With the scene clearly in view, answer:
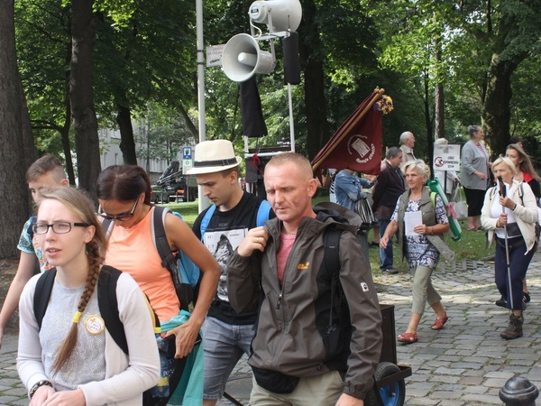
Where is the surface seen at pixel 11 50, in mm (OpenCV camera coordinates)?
(-3864, -2279, 12189)

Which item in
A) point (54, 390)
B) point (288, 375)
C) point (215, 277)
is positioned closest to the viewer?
point (54, 390)

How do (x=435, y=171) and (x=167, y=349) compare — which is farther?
(x=435, y=171)

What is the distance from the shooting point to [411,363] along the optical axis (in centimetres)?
753

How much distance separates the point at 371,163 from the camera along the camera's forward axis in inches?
381

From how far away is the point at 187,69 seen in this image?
29.8m

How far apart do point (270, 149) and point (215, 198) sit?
571cm

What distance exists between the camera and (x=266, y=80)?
121ft

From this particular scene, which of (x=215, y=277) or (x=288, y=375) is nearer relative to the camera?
(x=288, y=375)

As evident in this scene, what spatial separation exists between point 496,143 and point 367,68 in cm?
476

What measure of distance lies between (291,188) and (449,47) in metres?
30.4

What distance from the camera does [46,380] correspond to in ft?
9.49

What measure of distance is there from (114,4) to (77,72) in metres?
9.70

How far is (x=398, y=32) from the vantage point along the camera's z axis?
3507 cm

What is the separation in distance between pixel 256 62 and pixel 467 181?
28.2ft

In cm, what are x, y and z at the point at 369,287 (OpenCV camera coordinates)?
(41, 35, 336)

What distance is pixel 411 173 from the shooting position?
864 cm

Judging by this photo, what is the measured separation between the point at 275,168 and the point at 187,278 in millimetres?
1097

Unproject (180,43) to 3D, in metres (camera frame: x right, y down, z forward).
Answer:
(-3.00, -5.33, 27.28)

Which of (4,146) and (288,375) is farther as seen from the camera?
(4,146)

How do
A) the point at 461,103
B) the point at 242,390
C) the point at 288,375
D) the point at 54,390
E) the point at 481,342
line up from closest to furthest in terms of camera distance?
the point at 54,390
the point at 288,375
the point at 242,390
the point at 481,342
the point at 461,103

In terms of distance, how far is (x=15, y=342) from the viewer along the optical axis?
8.93 m

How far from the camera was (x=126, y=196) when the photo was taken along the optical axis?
4.13 meters
